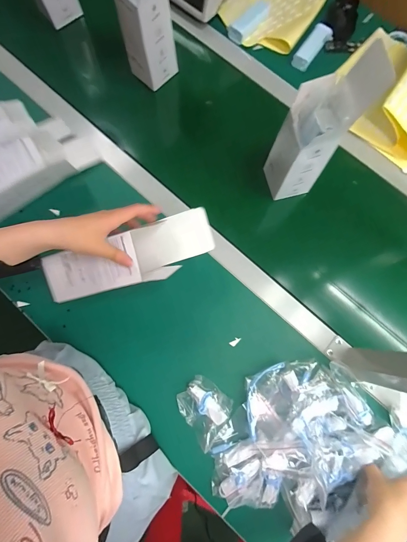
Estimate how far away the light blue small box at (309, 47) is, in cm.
62.2
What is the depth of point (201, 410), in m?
0.453
